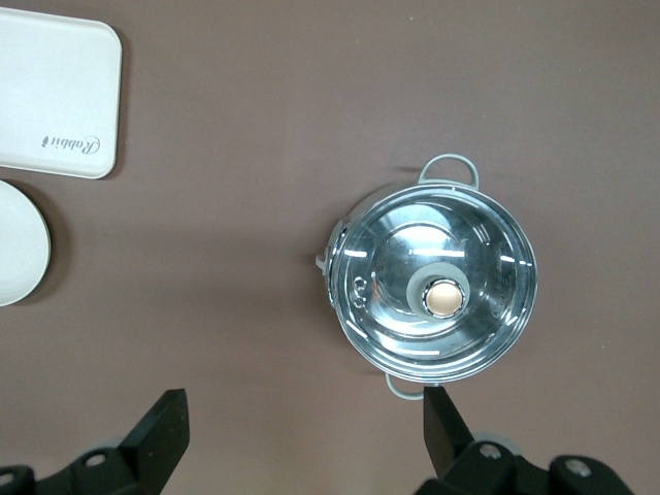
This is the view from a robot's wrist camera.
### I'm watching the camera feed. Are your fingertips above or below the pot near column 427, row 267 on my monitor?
below

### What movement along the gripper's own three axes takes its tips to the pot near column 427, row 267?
right by 12cm, up by 1cm, forward by 28cm

